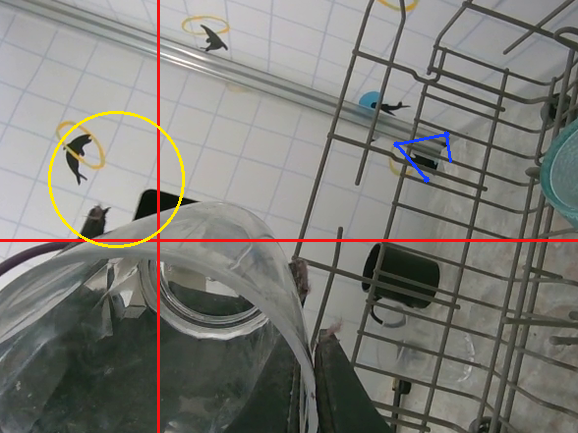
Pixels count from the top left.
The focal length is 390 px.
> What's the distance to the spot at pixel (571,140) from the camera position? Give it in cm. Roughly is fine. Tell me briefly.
18 cm.
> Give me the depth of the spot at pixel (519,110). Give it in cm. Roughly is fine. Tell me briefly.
Looks like 50 cm.
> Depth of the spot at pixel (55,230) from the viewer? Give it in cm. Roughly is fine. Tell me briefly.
The depth is 72 cm.
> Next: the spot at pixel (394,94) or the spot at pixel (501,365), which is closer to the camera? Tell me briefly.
The spot at pixel (501,365) is closer.
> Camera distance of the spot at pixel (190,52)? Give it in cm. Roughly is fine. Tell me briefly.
74 cm.
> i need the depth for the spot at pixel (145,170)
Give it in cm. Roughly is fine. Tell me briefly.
About 74 cm from the camera.
